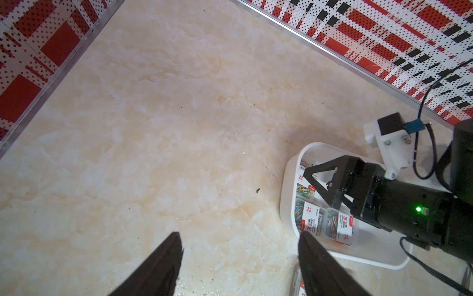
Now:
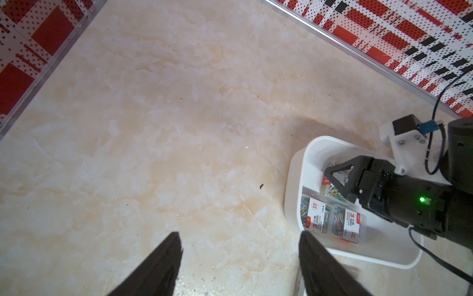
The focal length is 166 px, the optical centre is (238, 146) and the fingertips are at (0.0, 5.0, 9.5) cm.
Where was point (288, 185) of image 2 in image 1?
[283, 189]
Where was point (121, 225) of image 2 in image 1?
[123, 228]
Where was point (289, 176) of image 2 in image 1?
[284, 181]
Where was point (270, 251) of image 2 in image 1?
[266, 253]
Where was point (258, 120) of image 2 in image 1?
[254, 127]
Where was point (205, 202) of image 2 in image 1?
[204, 205]
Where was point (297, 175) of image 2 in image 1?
[292, 180]
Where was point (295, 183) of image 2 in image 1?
[289, 188]
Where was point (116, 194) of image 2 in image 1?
[118, 198]
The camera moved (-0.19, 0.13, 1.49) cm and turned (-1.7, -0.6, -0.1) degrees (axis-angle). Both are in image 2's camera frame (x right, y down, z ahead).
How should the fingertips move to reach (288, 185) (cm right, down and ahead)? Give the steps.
Same point in image 1: (283, 189)
Lens distortion: small
Without the rotation = (283, 189) rotated by (1.7, 0.6, 0.1) degrees = (284, 184)
Parallax in x = 284 - 288 = -4 px, too small to triangulate
Estimated depth: about 29.1 cm
Right of the camera: about 8.7 cm
Down from the camera: about 6.4 cm
From the fingertips = (right, down, depth) - fingertips = (8.7, 6.4, 29.1) - (0.0, 5.0, 9.5) = (8.7, 1.4, 19.6) cm
Would the fingertips close on that exact spot? no
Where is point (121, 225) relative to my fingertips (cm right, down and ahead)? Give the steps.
Same point in image 1: (123, 228)
Lens distortion: small
Without the rotation = (123, 228) rotated by (1.7, 0.6, 0.1) degrees = (127, 221)
Parallax in x = 127 - 121 = 6 px, too small to triangulate
Estimated depth: about 23.8 cm
Right of the camera: about -16.8 cm
Down from the camera: about 10.6 cm
From the fingertips = (right, down, depth) - fingertips = (-16.8, 10.6, 23.8) - (0.0, 5.0, 9.5) = (-16.8, 5.6, 14.3) cm
Would the fingertips close on that exact spot? no
